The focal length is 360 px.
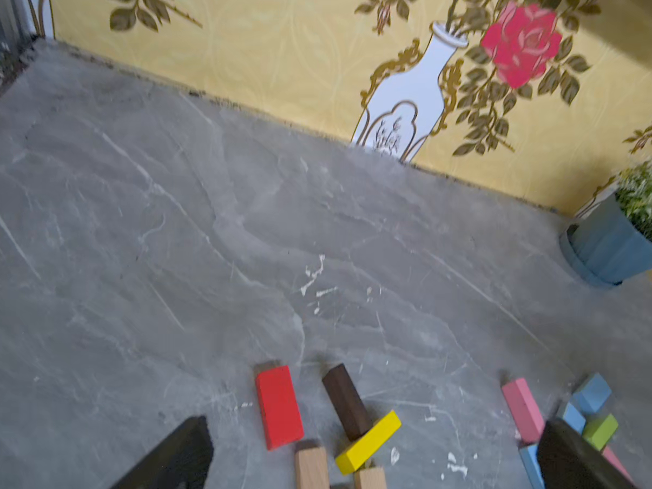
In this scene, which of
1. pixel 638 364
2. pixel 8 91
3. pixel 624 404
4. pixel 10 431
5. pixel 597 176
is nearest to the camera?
pixel 10 431

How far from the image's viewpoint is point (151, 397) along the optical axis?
12.68 inches

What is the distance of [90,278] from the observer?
1.179 feet

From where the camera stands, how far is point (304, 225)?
1.553ft

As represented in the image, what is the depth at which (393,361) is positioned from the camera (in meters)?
0.406

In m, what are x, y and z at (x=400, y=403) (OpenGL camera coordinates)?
(0.081, -0.157, -0.383)

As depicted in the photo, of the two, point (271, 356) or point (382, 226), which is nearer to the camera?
point (271, 356)

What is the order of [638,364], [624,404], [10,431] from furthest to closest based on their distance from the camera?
[638,364] → [624,404] → [10,431]

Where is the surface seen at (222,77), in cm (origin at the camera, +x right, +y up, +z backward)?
(-15.0, 23.4, -55.6)

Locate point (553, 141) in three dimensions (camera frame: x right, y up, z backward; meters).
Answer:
(0.429, 0.182, -0.631)

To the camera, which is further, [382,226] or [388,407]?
[382,226]

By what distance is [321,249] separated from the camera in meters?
0.461

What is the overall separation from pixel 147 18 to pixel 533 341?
669 mm

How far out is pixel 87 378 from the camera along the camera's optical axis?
316 millimetres

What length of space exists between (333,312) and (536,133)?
505 mm

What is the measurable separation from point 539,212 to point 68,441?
0.769m

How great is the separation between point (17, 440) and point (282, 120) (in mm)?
468

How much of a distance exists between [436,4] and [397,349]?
0.430m

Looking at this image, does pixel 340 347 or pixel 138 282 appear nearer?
pixel 138 282

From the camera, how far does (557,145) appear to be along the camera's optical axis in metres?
0.639

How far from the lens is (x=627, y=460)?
43.0 centimetres

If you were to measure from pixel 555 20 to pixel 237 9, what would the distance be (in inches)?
17.54

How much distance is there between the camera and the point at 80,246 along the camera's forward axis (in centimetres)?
37.2
